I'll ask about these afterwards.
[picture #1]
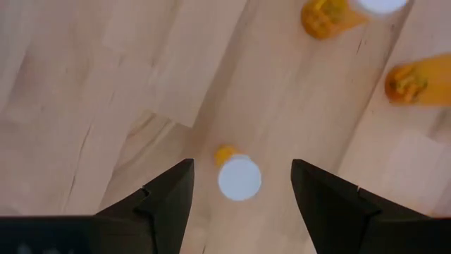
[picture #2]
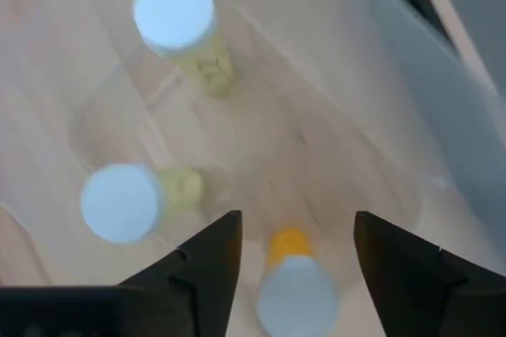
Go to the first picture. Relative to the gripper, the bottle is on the right.
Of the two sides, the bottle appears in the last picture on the left.
